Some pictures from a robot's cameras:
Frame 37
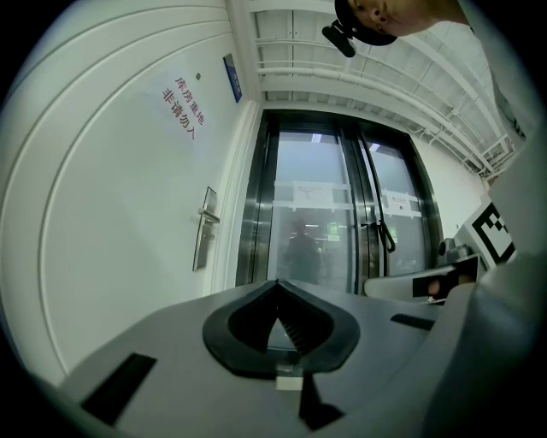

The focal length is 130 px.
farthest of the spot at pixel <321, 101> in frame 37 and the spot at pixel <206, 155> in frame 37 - The spot at pixel <321, 101> in frame 37.
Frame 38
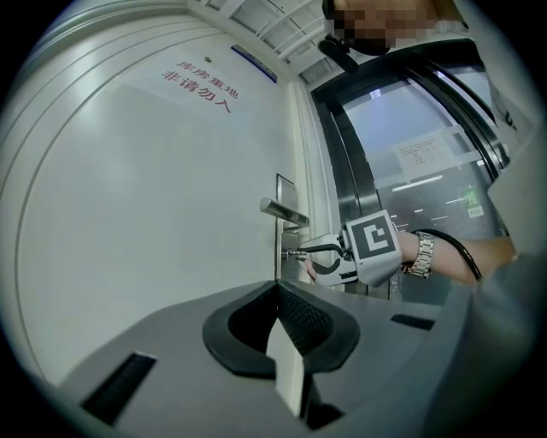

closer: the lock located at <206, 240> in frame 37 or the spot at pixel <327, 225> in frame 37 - The lock located at <206, 240> in frame 37.
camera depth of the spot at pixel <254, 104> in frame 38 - 30.6 cm.
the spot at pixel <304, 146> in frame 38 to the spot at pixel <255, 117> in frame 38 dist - 19.4 cm.
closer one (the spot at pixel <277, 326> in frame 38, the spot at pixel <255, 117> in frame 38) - The spot at pixel <277, 326> in frame 38.
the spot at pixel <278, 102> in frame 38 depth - 41.6 cm.
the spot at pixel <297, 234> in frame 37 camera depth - 90.9 cm.
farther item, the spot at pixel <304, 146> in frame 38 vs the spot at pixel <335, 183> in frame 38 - The spot at pixel <335, 183> in frame 38.
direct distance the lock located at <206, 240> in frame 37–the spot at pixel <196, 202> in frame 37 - 15.7 cm.
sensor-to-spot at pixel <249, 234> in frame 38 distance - 23.0 cm.
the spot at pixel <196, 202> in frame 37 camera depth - 41.9 cm.
